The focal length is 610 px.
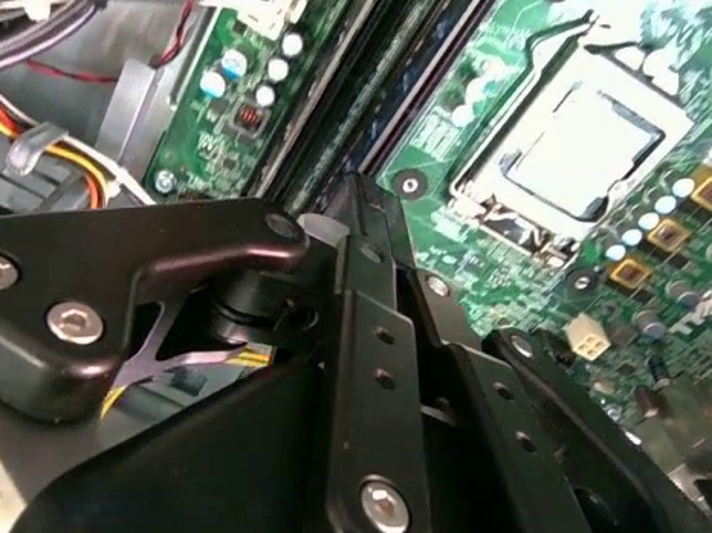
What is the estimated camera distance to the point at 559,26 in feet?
0.58

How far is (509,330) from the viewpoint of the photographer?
0.435 ft

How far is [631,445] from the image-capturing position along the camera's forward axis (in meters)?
0.11

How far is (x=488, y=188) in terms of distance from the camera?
0.20 meters

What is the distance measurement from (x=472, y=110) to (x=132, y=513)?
162 millimetres

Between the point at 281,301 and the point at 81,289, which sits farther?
the point at 281,301

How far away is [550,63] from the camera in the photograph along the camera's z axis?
18.2cm

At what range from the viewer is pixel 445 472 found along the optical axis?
8.6 centimetres

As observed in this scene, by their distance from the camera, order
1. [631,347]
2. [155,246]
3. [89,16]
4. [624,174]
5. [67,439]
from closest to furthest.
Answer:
[67,439], [155,246], [89,16], [624,174], [631,347]

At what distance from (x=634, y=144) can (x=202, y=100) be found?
0.14m

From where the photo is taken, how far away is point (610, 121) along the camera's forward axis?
187 millimetres

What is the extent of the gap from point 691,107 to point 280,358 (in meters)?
0.15

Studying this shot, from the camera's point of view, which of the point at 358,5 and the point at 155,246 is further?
the point at 358,5

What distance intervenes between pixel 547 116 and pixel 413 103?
1.63 inches

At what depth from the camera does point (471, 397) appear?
0.310ft

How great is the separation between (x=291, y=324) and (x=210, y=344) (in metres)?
0.02

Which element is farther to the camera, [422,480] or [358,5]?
[358,5]

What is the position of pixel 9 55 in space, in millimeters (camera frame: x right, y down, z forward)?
(-81, -49, 135)

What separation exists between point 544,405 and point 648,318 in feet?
0.45

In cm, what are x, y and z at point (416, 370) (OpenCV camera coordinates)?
(0.9, 1.6, 9.3)

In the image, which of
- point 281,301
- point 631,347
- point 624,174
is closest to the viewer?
point 281,301

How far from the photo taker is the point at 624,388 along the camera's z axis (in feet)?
0.84

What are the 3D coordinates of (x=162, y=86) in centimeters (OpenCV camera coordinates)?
(-6.5, -6.1, 19.9)
